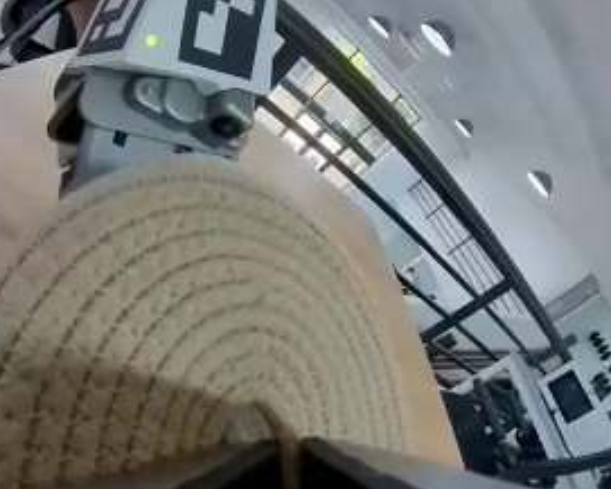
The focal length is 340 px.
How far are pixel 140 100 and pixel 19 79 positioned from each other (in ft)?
1.03

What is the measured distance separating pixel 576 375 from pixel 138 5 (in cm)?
215.9

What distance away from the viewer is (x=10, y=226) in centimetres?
20.8

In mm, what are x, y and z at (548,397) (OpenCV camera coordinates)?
(1305, 789, 1485)

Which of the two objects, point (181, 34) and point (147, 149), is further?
point (147, 149)

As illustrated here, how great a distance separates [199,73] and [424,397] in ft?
1.78

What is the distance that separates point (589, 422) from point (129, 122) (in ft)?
6.76

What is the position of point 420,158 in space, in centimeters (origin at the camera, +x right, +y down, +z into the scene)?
(37.5, -28.3, 107.8)

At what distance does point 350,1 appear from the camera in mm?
5854

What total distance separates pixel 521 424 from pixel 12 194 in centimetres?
196.4

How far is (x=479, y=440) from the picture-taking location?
1.10 metres

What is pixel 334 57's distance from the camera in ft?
2.87

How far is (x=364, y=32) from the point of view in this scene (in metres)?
6.38

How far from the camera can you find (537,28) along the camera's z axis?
3.60 metres

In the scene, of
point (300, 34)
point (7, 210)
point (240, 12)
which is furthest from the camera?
point (300, 34)

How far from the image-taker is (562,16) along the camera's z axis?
3.10 metres

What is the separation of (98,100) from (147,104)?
0.02 m

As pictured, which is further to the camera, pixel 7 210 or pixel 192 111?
pixel 7 210

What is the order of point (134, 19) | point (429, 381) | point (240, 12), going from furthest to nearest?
point (429, 381) → point (240, 12) → point (134, 19)

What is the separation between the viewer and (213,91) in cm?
17.4

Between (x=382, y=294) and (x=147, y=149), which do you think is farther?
(x=382, y=294)

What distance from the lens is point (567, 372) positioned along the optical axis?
1.50 m

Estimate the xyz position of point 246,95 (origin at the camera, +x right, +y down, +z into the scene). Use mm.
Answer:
(-33, -86, 187)
